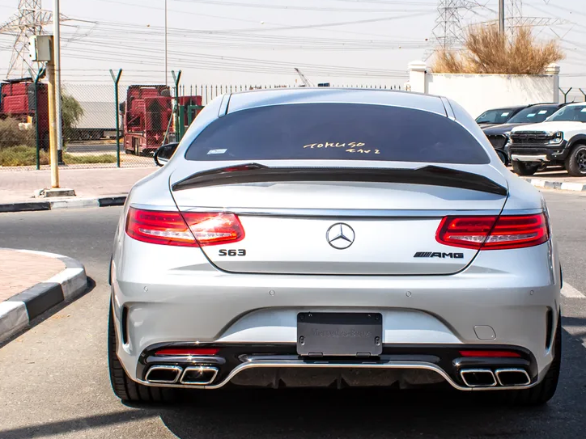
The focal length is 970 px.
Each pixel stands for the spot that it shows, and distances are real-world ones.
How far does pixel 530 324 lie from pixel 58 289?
4688mm

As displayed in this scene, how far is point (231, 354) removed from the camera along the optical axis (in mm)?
3950

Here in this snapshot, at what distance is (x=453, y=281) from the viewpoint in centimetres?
389

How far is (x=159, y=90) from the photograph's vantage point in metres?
34.8

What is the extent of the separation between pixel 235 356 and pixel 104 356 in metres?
2.24

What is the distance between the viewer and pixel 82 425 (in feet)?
15.1

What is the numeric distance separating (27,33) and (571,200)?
158 ft

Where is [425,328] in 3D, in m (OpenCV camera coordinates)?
(0.54, 0.44, 3.89)

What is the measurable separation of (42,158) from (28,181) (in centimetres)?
818

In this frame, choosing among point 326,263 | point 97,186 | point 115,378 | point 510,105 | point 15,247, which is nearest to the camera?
point 326,263

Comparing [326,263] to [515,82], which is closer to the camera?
[326,263]

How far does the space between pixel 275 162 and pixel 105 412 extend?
1557 millimetres

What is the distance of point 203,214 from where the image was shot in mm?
3991

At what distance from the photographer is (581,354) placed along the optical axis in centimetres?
590

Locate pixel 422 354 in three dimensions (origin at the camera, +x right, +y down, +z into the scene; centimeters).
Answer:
(53, 55, 392)

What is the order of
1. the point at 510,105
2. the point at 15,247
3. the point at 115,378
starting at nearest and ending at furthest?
1. the point at 115,378
2. the point at 15,247
3. the point at 510,105

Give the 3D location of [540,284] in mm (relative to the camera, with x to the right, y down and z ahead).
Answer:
(1032, 270, 3991)

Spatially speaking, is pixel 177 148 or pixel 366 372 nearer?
pixel 366 372

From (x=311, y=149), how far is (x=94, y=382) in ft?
6.15

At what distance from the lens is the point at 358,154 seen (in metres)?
4.51

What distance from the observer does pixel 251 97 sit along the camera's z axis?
554 centimetres

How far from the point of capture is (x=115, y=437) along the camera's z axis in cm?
440

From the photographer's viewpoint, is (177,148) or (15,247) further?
(15,247)
